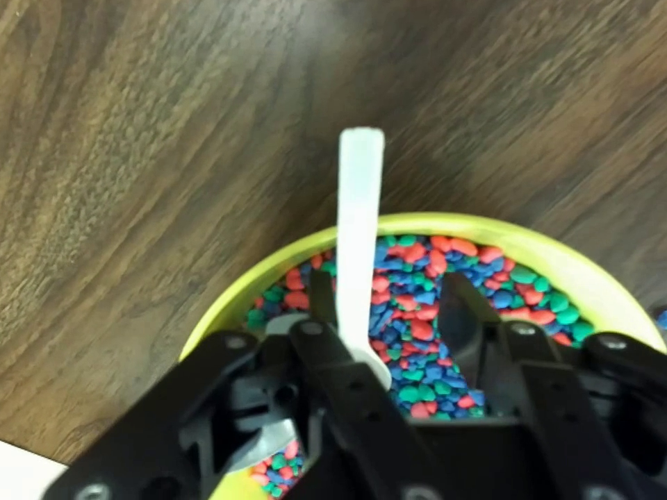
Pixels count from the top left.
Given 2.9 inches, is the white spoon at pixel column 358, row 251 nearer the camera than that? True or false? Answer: false
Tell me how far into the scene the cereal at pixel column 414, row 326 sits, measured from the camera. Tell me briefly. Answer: 8.0 inches or so.
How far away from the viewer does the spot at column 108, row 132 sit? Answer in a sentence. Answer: The depth is 8.2 inches.
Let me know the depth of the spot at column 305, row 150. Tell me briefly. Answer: Approximately 8.4 inches.
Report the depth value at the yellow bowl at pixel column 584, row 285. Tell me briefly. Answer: Depth: 6.7 inches.
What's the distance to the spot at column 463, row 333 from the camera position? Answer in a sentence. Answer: It's 5.9 inches away.
